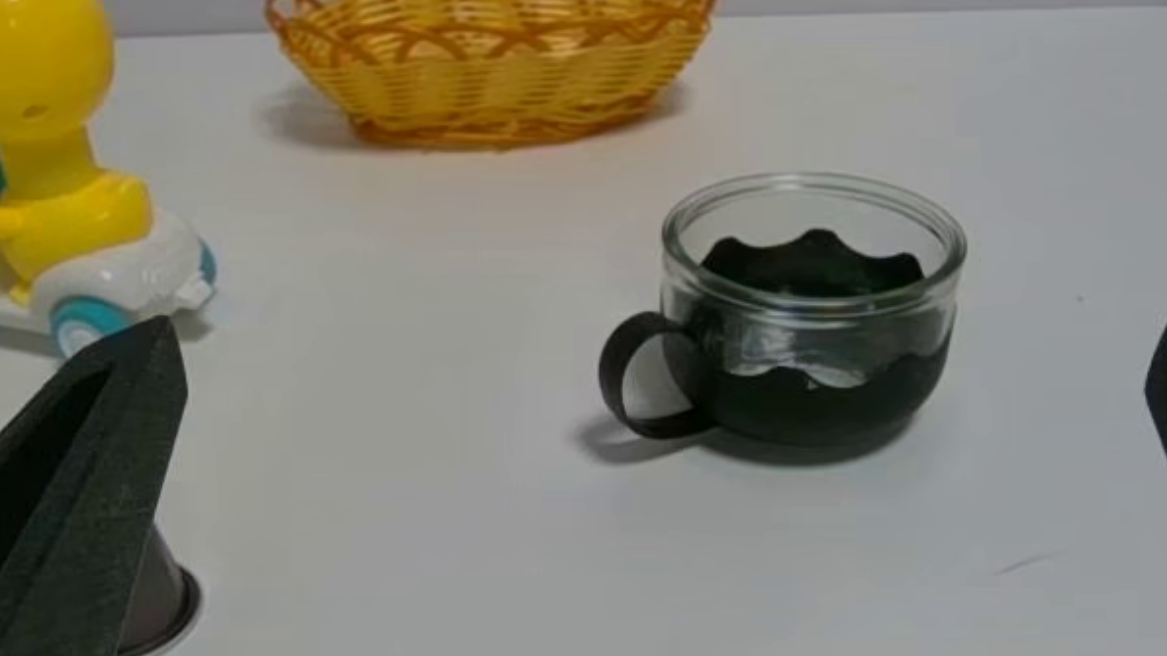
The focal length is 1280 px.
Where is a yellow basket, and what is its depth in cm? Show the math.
Location: (476, 53)
Endpoints: (288, 56), (705, 34)
Span in pixels = sqrt((705 - 288)^2 + (56 - 34)^2) = 418 px
Real span ≈ 16.3 cm
Depth = focal length * real span / span in pixels = 1280 * 16.3 / 418 = 49.9 cm
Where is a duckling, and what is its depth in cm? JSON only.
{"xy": [6, 18], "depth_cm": 33.6}
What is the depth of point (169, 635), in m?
0.291
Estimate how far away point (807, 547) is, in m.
0.306
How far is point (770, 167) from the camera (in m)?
0.489
